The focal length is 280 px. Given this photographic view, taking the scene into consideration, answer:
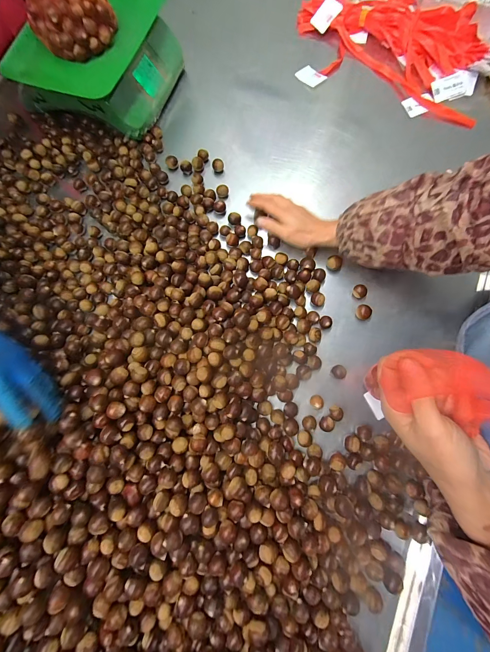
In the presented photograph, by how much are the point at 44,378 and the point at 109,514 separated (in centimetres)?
19.4

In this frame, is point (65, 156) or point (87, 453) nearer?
point (87, 453)

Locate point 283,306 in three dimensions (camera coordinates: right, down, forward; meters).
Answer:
(0.063, -0.037, 0.454)

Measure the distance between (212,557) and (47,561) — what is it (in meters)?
0.19

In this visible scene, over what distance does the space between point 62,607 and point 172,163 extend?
25.82 inches

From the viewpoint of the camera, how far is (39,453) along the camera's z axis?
0.34 m

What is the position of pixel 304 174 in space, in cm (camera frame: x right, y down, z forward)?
(11.4, -29.3, 50.5)

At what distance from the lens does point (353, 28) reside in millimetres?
547

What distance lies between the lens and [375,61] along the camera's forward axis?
54.2cm

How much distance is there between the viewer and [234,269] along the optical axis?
0.47 meters

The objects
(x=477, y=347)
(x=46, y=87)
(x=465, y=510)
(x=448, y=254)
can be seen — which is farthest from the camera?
(x=46, y=87)

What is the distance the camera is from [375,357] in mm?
459

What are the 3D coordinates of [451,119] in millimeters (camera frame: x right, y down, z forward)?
(408, -412, 509)

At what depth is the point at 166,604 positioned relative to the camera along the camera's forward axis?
374 millimetres

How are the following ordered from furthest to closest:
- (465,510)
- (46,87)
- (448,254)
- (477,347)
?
(46,87) → (448,254) → (477,347) → (465,510)

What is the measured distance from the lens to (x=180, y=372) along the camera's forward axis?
40.3cm

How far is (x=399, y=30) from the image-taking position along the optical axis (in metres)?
0.52

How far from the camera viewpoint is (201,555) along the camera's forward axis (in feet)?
1.20

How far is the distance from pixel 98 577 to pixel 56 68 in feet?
2.51

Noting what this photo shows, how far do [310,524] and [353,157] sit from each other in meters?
0.61

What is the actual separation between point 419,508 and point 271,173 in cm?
58.5

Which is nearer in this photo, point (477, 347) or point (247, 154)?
point (477, 347)

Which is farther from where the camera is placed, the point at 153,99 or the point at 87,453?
the point at 153,99
